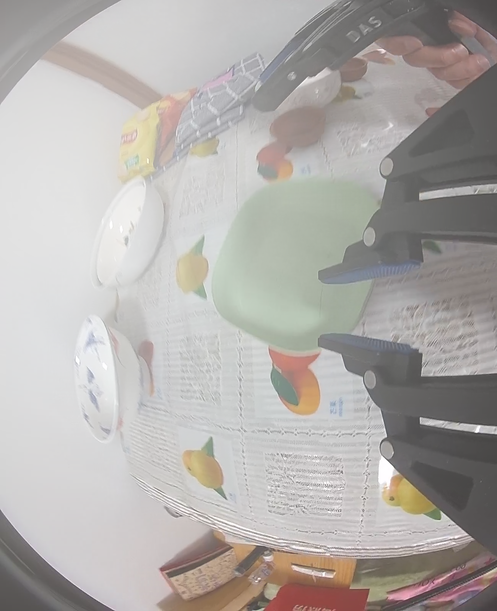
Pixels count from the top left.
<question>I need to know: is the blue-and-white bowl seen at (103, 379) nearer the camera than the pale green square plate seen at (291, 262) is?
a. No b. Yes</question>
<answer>a. No</answer>
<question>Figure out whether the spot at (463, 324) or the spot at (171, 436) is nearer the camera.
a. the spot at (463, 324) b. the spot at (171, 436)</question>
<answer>a. the spot at (463, 324)</answer>
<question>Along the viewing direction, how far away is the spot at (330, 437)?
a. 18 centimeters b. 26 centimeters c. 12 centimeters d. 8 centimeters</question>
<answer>a. 18 centimeters</answer>
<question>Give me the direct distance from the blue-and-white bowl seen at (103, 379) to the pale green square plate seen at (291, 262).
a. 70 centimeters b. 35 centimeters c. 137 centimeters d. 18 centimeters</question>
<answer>b. 35 centimeters</answer>
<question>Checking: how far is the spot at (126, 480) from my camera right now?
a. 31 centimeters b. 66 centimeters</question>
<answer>a. 31 centimeters</answer>
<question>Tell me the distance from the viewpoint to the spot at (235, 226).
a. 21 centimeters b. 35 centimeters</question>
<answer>a. 21 centimeters</answer>
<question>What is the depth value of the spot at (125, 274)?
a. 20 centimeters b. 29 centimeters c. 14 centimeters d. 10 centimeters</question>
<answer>b. 29 centimeters</answer>
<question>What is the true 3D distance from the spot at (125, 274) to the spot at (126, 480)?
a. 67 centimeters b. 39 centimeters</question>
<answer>b. 39 centimeters</answer>
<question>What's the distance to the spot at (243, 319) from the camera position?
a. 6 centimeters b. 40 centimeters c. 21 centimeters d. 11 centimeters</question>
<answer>c. 21 centimeters</answer>
